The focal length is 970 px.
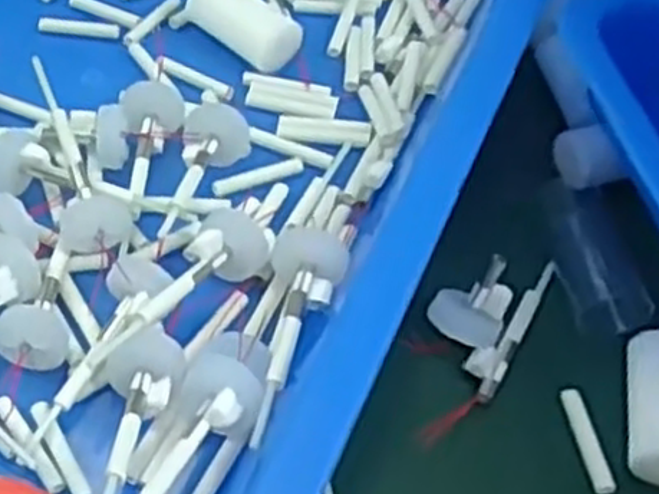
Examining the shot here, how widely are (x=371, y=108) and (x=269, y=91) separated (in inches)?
1.36

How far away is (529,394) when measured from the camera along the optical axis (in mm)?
305

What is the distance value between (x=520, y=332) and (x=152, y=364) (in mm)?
120

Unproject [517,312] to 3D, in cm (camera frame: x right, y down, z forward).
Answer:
(5.4, 2.0, 32.2)

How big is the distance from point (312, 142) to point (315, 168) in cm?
1.2

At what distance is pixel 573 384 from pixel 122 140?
15.3 centimetres

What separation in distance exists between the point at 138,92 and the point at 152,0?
64mm

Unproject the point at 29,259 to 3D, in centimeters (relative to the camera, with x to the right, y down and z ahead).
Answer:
(-8.6, 0.3, 26.8)

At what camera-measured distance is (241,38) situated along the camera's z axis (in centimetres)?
34.1

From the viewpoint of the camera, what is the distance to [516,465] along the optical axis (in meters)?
0.29

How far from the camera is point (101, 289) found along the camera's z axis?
271 mm

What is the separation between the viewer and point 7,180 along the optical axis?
290mm

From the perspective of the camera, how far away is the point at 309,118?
0.34 meters

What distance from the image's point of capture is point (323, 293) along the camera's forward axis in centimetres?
27.6

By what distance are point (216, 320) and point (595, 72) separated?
14.6 centimetres

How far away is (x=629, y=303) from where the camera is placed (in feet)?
1.05

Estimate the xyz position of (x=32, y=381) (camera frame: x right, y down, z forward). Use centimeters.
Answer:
(-8.1, 3.7, 25.4)

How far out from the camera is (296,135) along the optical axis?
1.079 feet
